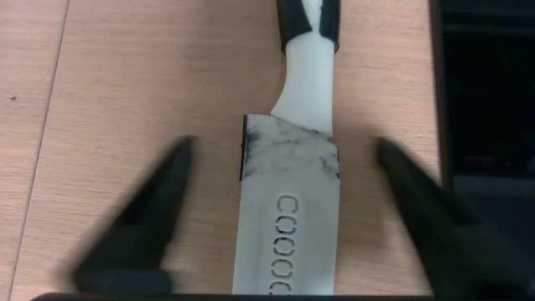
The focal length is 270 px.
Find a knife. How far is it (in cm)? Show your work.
Location: (285, 260)
Edge pixels: (242, 144), (337, 150)
Span in pixels = sqrt((337 - 242)^2 + (150 - 144)^2) = 95 px
Actual span: about 4.6 cm
Depth = focal length * actual span / span in pixels = 270 * 4.6 / 95 = 13.1 cm
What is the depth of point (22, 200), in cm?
14.3
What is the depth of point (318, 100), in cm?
13.8
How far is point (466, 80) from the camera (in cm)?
15.0
